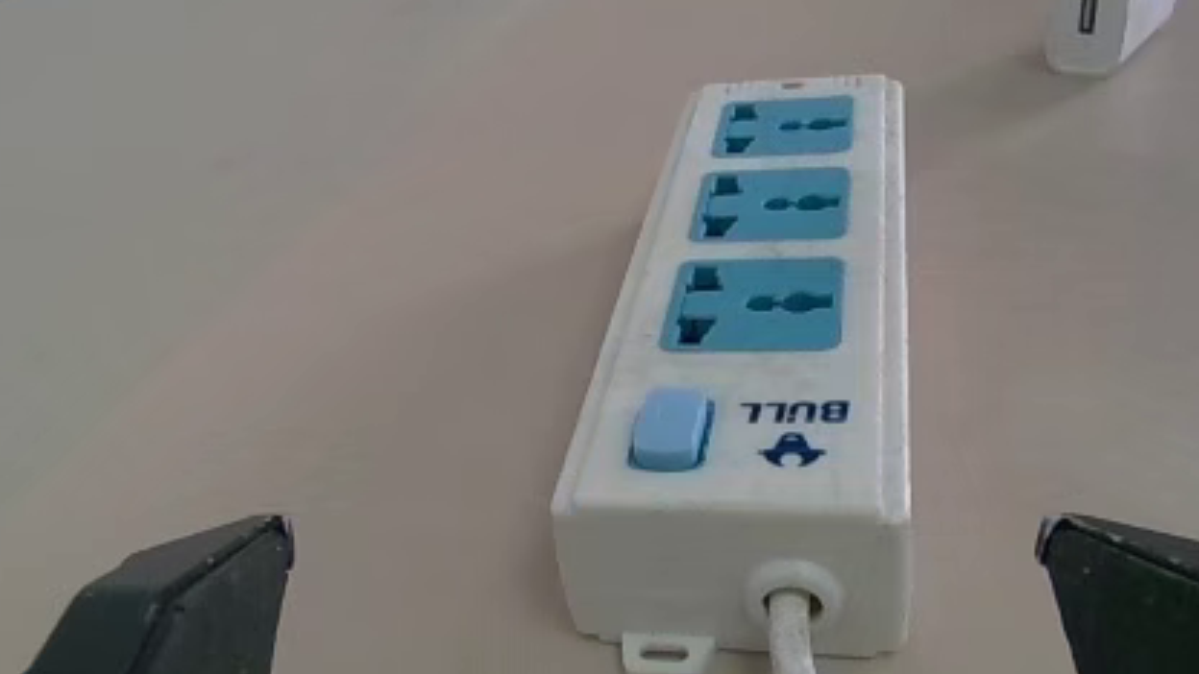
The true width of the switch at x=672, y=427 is 11 mm.
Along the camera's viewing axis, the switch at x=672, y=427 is 181 mm out.
